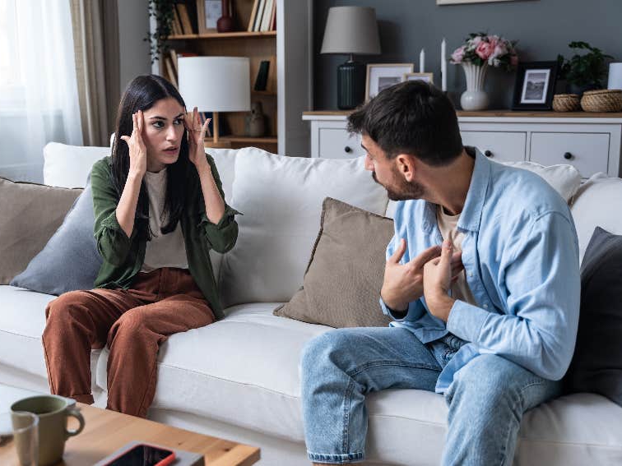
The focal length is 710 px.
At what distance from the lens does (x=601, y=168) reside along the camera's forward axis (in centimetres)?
331

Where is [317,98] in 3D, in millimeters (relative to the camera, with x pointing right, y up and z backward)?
(43, 839, -4427)

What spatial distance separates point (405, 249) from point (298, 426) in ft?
1.53

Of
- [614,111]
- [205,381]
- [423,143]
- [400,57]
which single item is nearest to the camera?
[423,143]

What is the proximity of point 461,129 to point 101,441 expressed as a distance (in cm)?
280

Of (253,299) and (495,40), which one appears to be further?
(495,40)

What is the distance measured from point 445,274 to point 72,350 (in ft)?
3.16

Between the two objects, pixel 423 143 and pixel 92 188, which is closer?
pixel 423 143

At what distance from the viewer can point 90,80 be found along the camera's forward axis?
396cm

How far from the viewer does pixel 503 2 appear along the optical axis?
3.88 metres

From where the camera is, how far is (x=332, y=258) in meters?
1.99

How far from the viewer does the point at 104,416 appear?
132 centimetres

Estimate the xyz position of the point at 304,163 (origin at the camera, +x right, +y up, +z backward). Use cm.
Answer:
(-2, 23, -231)

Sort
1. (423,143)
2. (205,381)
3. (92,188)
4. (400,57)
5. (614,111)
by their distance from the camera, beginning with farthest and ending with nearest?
(400,57) > (614,111) > (92,188) > (205,381) > (423,143)

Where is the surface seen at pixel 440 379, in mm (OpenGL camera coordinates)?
(273, -308, -1504)

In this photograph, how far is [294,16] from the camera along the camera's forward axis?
4081 mm

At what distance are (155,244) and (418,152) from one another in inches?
38.3

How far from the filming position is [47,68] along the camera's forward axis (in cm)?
375

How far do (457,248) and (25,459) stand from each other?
0.91 meters

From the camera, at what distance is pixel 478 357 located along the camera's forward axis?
1.36m

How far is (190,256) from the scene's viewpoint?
208 centimetres

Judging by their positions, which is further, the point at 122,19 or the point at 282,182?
the point at 122,19

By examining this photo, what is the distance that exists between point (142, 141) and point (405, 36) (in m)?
2.50
